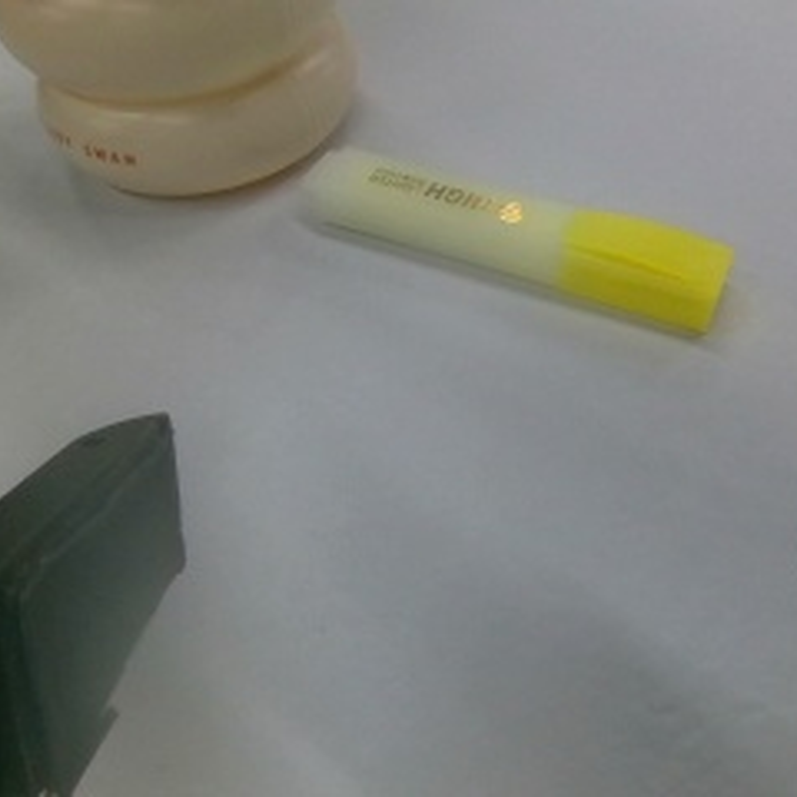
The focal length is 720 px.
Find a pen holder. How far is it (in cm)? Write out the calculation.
Pixel: (197, 91)
Edges: (38, 97), (350, 97)
Size in the image = 350 - 38 = 312 px
True size ≈ 9.2 cm
Distance = focal length × true size / size in the image = 720 × 9.2 / 312 = 21.2 cm
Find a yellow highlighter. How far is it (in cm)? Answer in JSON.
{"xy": [632, 264], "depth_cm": 17.6}
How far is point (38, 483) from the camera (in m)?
0.076
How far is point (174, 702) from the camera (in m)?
0.132
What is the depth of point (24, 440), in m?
0.172
